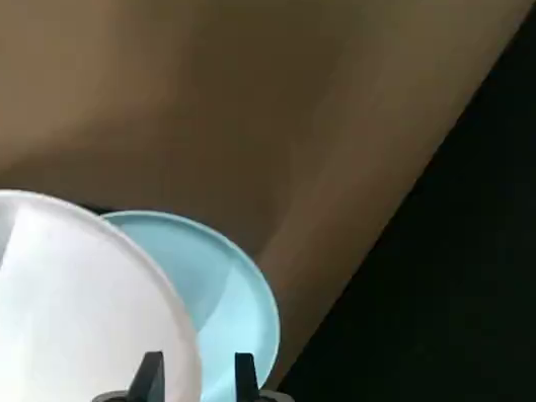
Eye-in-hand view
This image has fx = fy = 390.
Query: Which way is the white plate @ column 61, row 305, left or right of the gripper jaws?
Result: left
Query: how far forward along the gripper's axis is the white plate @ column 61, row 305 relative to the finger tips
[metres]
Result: 0.049m
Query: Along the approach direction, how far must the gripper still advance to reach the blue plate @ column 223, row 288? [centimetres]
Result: 14.8cm
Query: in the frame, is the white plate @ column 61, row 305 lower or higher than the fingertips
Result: higher
